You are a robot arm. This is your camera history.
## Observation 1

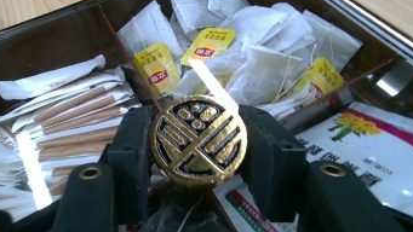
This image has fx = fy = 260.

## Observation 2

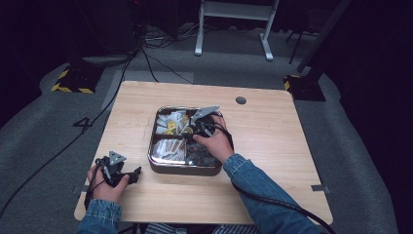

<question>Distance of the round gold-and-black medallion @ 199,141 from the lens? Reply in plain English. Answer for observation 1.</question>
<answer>Along the camera's viewing axis, the round gold-and-black medallion @ 199,141 is 8.6 centimeters out.</answer>
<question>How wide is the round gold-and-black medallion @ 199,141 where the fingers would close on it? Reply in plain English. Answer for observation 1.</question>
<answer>The round gold-and-black medallion @ 199,141 is approximately 3.1 centimeters in width.</answer>
